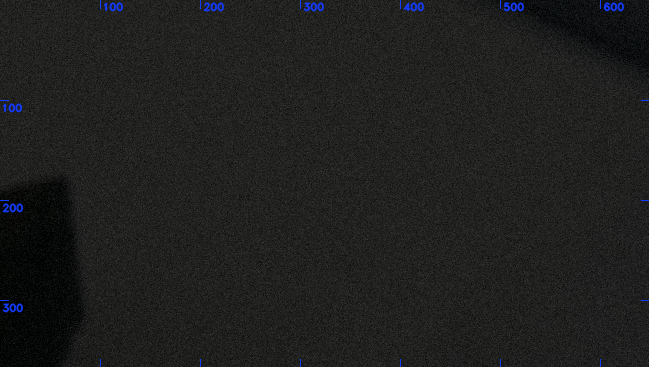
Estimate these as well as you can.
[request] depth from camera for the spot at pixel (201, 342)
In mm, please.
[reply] ~165 mm
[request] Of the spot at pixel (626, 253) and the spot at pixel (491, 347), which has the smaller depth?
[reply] the spot at pixel (491, 347)
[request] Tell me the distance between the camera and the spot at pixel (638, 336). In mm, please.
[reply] ~182 mm
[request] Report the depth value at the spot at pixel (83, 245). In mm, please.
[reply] ~181 mm
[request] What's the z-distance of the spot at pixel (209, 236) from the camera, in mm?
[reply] ~189 mm
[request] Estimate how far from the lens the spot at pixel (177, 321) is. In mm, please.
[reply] ~168 mm
